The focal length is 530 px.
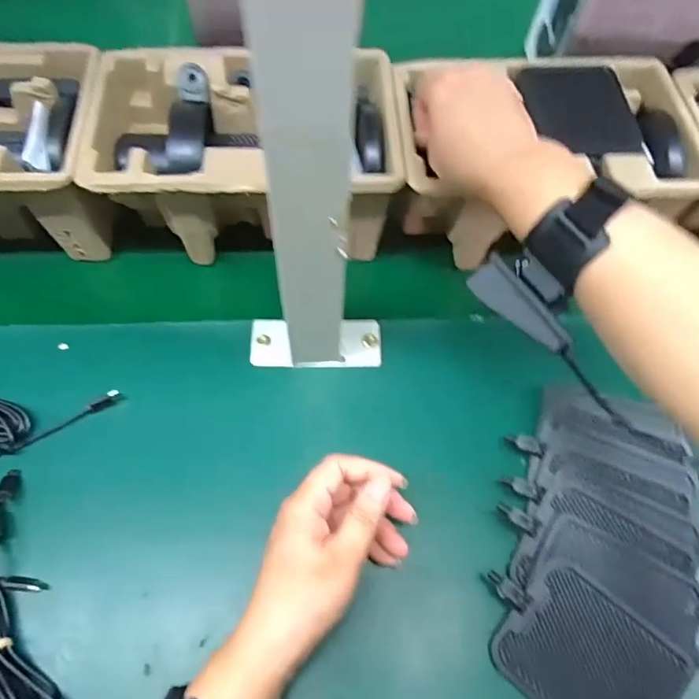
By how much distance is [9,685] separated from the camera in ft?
0.996

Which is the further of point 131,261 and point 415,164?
point 131,261

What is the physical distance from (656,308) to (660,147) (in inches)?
8.53

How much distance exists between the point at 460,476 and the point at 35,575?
0.313 metres

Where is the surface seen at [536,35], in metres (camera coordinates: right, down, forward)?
(0.202, -0.338, 0.576)

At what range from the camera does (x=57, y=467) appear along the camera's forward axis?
37.7 centimetres

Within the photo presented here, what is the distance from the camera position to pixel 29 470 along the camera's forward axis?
371mm

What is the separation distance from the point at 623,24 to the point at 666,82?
0.254ft

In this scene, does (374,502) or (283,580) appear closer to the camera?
(283,580)

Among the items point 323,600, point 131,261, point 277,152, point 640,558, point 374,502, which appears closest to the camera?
point 277,152

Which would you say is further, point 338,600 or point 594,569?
point 594,569

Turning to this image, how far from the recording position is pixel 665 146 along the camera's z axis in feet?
1.329

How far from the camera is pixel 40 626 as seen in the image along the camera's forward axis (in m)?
0.327

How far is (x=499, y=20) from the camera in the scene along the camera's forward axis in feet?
2.097

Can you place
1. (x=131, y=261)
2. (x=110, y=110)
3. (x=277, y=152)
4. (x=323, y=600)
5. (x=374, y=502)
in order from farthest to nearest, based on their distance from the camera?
(x=131, y=261)
(x=110, y=110)
(x=374, y=502)
(x=323, y=600)
(x=277, y=152)

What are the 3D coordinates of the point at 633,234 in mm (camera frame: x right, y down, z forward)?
(141, -57, 265)

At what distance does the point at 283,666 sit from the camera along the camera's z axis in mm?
263

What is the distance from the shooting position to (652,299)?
0.261 meters

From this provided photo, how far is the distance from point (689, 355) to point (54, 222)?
430 mm

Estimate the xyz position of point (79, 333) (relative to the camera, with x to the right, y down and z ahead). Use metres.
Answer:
(-0.229, -0.014, 0.453)

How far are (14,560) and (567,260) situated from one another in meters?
0.385

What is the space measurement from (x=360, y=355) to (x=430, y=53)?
48.8 cm

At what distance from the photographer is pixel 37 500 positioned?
0.364 m
